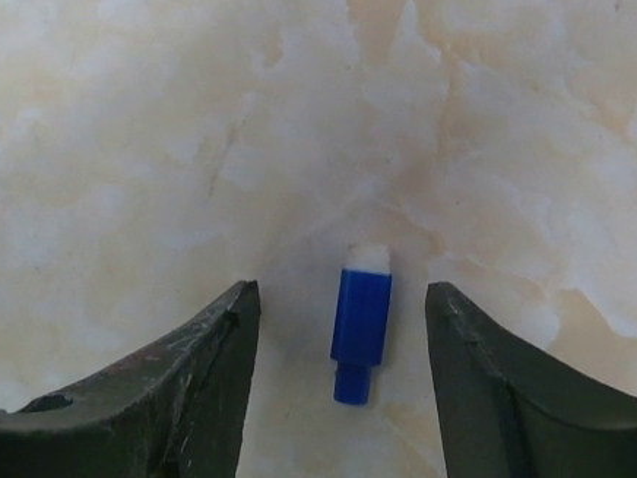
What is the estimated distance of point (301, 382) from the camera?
153 mm

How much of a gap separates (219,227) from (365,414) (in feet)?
0.21

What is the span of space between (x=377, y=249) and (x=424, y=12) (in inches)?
2.65

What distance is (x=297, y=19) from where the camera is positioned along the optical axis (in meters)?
0.16

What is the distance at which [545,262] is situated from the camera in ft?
0.49

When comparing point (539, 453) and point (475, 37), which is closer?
point (539, 453)

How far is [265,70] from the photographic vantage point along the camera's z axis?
0.16m

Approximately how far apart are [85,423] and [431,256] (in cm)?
10.5

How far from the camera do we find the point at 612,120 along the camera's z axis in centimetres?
15.1

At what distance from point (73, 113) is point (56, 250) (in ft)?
0.12

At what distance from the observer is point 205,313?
0.12 meters

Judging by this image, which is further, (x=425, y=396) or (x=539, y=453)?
(x=425, y=396)

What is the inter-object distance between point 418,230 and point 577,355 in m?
0.05

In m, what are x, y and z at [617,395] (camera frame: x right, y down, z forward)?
(0.041, 0.022, 0.076)

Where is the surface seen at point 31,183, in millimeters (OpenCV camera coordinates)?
(-78, -15, 159)

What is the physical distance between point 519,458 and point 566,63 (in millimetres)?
121

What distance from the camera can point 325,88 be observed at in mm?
156

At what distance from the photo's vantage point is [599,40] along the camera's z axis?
0.15 m

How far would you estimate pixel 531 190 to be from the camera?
0.496 ft

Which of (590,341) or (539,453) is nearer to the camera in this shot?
(539,453)

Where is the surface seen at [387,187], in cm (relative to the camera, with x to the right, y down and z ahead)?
(1.9, -1.4, 15.4)
